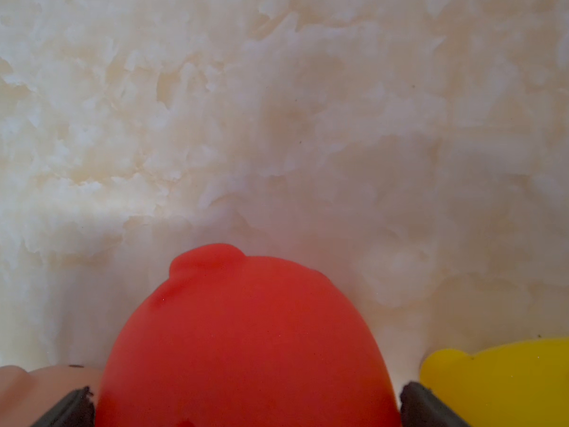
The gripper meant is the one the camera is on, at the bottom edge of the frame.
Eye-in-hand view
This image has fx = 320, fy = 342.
1. The red pig at x=246, y=369 closer than 4 cm to the fingertips? Answer yes or no.
yes
